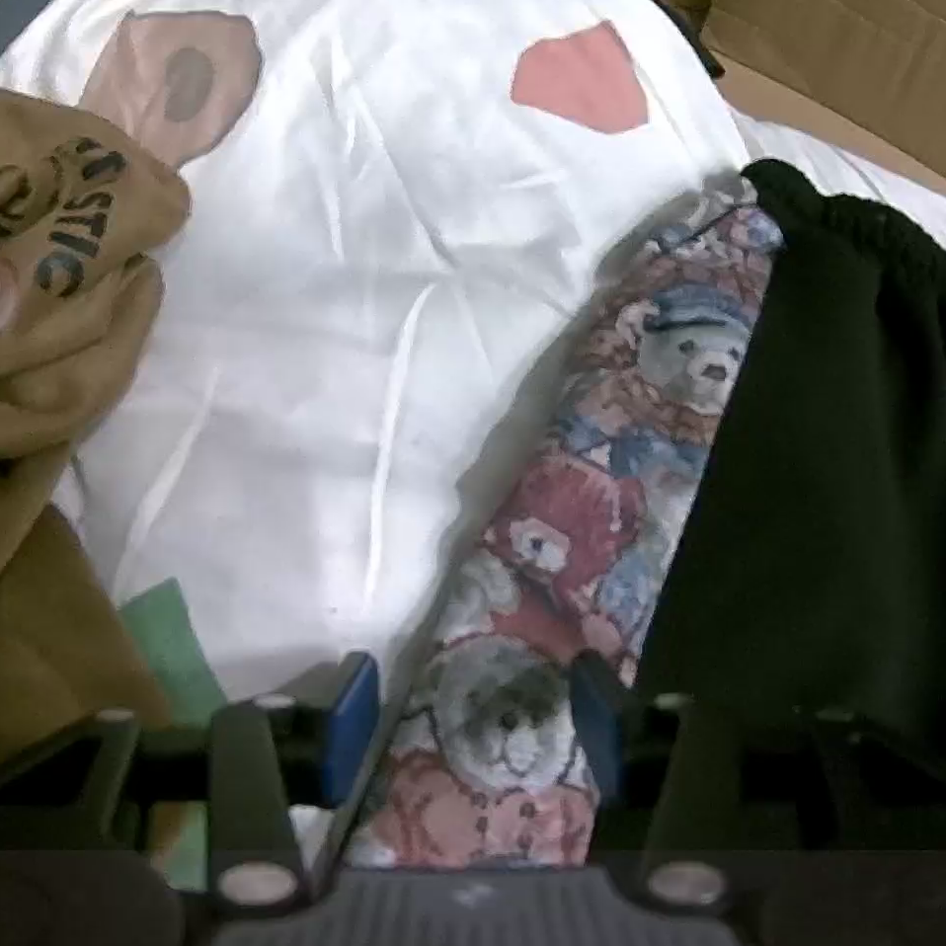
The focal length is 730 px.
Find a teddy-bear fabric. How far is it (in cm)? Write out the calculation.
Pixel: (609, 492)
Opposite edges: (500, 504), (671, 559)
Size in the image = √((671 − 500)² + (559 − 504)²) = 180 px
Real size ≈ 4.9 cm
Depth = focal length × real size / size in the image = 730 × 4.9 / 180 = 19.9 cm
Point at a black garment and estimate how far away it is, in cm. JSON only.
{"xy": [906, 492], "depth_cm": 21.6}
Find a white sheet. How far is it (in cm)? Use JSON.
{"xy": [333, 275], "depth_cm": 23.4}
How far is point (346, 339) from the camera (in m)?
0.22
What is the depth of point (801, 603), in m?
0.19
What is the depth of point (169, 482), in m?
0.19
